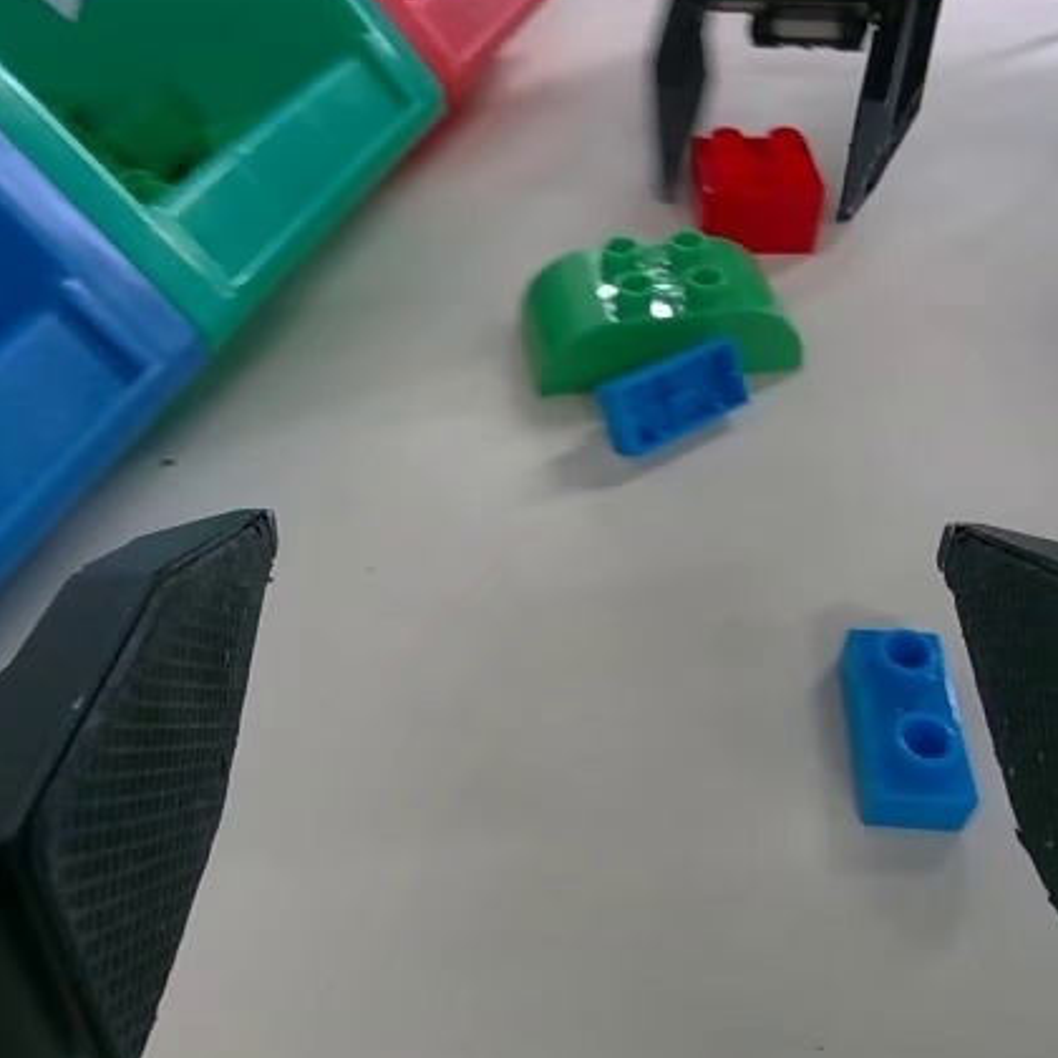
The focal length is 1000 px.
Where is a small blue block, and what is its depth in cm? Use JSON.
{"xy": [908, 751], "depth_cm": 15.0}
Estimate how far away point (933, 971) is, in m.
0.131
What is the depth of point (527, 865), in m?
0.146
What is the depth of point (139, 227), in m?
0.191
